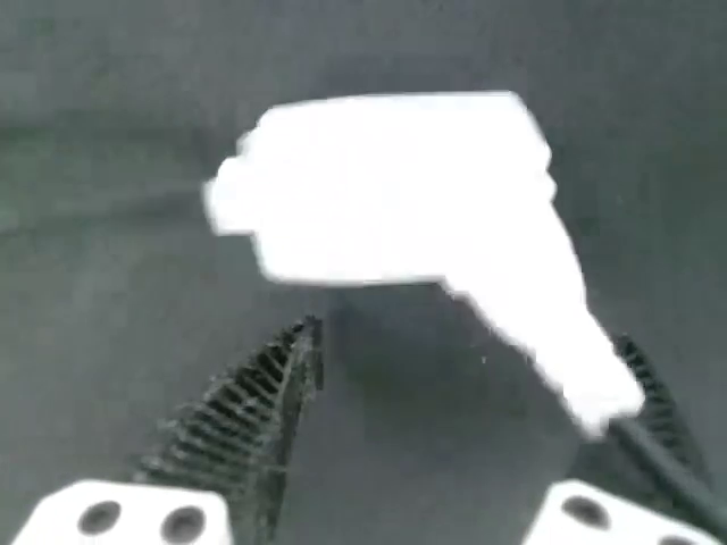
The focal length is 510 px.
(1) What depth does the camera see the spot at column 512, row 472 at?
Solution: About 15.3 centimetres
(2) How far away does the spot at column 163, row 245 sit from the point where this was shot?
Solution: About 11.9 centimetres
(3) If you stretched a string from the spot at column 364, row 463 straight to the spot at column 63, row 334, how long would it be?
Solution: About 8.5 centimetres
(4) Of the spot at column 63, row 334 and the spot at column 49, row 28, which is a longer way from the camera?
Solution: The spot at column 63, row 334
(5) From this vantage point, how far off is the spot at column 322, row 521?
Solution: About 15.1 centimetres
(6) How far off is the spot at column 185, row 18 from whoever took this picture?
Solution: About 10.3 centimetres
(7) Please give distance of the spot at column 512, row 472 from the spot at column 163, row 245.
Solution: About 11.7 centimetres
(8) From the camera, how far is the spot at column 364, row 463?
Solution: About 14.5 centimetres
